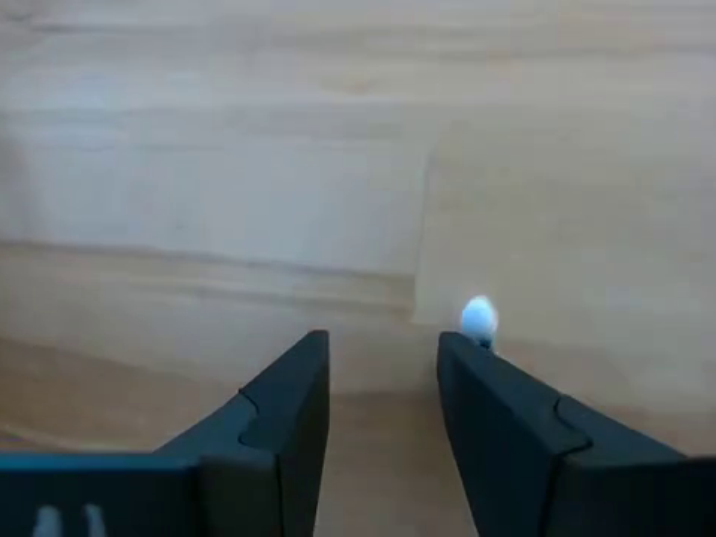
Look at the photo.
Relative to the camera, the spot at pixel column 126, row 297 sits at a depth of 5.3 in.
The camera sees the spot at pixel column 492, row 270 at a depth of 4.6 in.
The camera is separated from the spot at pixel column 443, row 257 by 4.7 in.
The spot at pixel column 585, row 137 lies at roughly 4.5 in from the camera.
The direct distance between the spot at pixel column 63, row 419 and the spot at pixel column 124, row 255 works out to 2.0 in.
